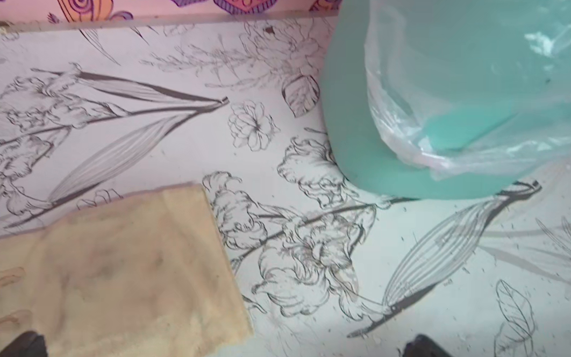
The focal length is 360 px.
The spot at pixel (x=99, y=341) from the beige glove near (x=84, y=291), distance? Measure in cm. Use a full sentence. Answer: As the crow flies, the spot at pixel (x=99, y=341) to the beige glove near (x=84, y=291) is 3.7 cm.
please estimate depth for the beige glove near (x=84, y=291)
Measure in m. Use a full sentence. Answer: Along the camera's viewing axis, the beige glove near (x=84, y=291) is 0.265 m out.
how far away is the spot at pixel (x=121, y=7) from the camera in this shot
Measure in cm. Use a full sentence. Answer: In this image, the depth of the spot at pixel (x=121, y=7) is roughly 44.5 cm.
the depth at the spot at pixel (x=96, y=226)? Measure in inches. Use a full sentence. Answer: The spot at pixel (x=96, y=226) lies at roughly 11.3 in from the camera.
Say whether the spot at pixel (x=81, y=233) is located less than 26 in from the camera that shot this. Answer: Yes
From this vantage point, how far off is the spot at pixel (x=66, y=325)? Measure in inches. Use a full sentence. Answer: The range from the camera to the spot at pixel (x=66, y=325) is 9.9 in.
